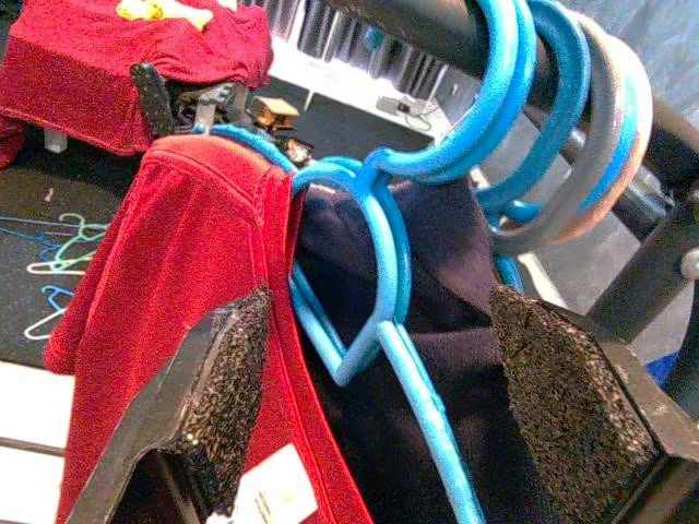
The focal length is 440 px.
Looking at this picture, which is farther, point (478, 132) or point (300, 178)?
point (300, 178)

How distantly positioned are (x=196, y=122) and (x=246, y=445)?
1384mm

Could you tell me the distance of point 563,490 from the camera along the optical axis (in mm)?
81

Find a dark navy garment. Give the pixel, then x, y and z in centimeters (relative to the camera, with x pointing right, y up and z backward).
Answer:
[436, 329], at (2.3, -1.9, -11.8)

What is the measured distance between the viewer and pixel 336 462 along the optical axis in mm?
121

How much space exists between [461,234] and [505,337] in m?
0.038

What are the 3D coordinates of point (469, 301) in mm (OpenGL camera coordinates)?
(31, -12, -115)

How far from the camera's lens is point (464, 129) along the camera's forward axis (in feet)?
0.367

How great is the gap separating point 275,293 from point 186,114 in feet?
4.094

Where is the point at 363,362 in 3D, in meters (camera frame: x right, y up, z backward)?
(0.003, -0.027, -0.112)

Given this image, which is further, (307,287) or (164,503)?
(307,287)

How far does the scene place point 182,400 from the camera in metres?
0.070

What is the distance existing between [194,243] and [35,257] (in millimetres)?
1121

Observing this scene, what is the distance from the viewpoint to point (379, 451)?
11.7cm

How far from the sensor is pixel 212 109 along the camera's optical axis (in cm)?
132.0

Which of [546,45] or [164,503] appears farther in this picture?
[546,45]

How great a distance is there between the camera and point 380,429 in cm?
11.7

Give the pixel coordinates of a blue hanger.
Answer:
(388, 274)

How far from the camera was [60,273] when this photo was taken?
104.0 centimetres
